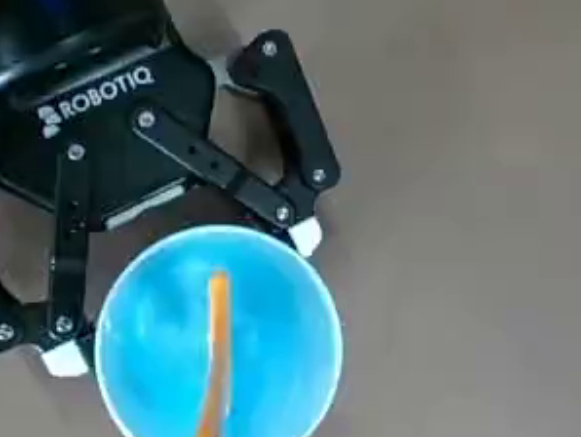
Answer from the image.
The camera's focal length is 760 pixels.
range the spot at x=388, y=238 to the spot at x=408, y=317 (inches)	1.4
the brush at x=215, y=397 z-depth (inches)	5.8
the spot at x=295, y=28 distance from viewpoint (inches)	12.5
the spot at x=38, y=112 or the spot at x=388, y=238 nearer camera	spot at x=38, y=112
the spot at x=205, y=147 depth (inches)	10.1
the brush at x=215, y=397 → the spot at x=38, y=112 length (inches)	5.4
